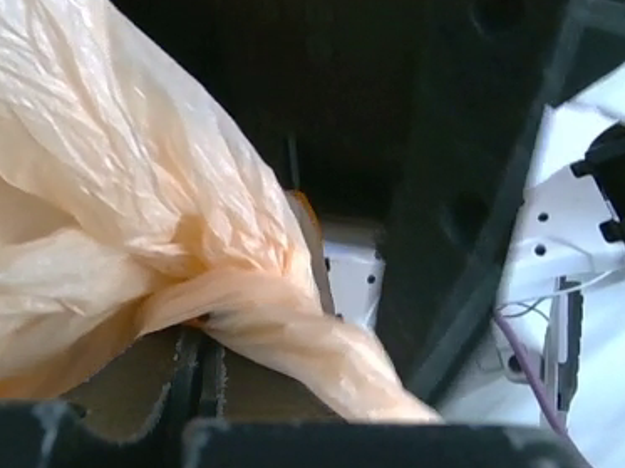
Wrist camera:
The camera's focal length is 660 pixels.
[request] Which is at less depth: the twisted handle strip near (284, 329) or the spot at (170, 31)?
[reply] twisted handle strip near (284, 329)
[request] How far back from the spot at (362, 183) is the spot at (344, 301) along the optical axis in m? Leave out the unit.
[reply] 0.330
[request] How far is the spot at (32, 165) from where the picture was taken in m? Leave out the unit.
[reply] 0.100
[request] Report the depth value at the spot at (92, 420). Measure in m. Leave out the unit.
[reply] 0.070
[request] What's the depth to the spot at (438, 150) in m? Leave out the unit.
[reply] 0.110
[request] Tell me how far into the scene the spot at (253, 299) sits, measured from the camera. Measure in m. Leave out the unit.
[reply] 0.103
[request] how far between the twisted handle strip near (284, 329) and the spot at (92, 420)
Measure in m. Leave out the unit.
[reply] 0.035
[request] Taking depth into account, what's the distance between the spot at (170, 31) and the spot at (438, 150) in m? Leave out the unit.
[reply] 0.066
